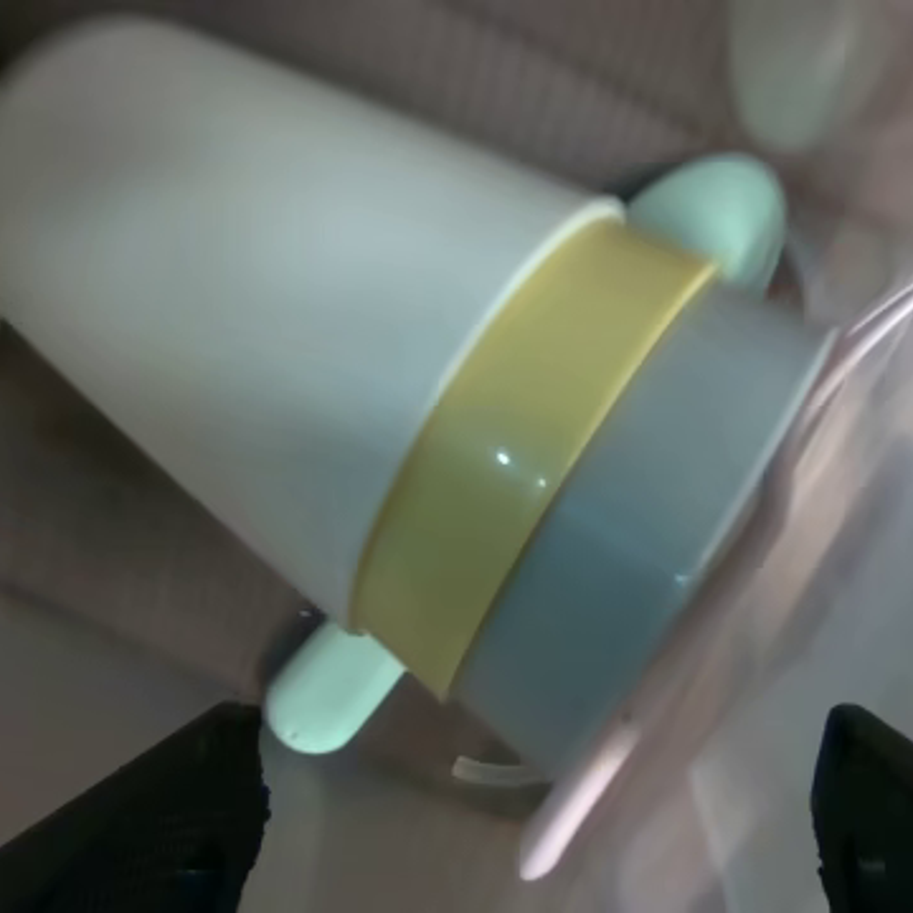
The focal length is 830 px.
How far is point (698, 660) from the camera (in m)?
0.189
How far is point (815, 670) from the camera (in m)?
0.188
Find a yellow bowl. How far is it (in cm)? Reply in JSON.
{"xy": [546, 371], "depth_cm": 9.8}
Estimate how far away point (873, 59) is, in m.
0.156
